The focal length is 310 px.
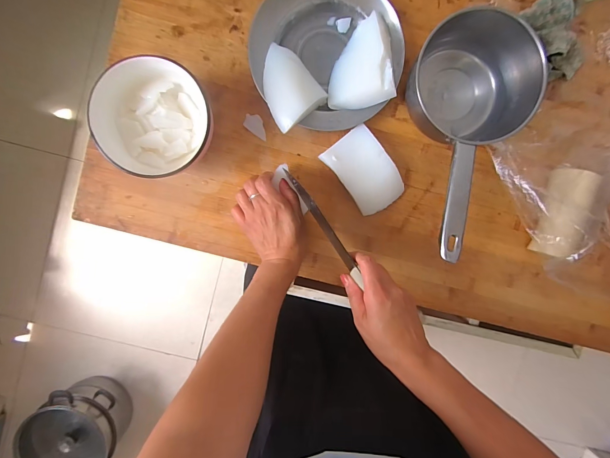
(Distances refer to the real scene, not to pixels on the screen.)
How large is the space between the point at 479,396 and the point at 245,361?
0.728 feet

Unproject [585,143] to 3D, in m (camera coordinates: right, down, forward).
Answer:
(0.401, -0.123, 0.440)

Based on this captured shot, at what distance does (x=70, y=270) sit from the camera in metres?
1.16

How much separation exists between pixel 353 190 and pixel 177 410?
31.3 cm

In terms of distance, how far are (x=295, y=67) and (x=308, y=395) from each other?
1.388 feet

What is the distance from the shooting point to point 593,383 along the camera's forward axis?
1326 millimetres

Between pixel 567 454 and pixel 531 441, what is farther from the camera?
pixel 567 454

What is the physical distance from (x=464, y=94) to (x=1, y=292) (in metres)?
1.60

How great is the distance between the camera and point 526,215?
1.403 feet

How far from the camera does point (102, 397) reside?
107.3 centimetres

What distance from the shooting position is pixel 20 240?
1238 mm

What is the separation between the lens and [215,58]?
1.421 feet

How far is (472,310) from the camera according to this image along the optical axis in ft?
1.58

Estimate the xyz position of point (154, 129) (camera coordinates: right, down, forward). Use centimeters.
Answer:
(-19.7, -13.1, 40.8)

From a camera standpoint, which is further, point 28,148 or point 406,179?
point 28,148

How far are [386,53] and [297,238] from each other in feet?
0.88

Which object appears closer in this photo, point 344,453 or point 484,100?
point 344,453

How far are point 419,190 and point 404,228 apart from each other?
0.197ft

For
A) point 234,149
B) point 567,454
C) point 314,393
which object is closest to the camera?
point 314,393

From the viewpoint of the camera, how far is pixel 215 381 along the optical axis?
0.28 m

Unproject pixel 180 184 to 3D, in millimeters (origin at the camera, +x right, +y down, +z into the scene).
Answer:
(-178, -65, 446)

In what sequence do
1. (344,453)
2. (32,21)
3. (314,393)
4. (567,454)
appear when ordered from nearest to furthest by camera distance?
(344,453), (314,393), (32,21), (567,454)

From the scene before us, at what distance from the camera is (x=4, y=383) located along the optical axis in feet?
3.86
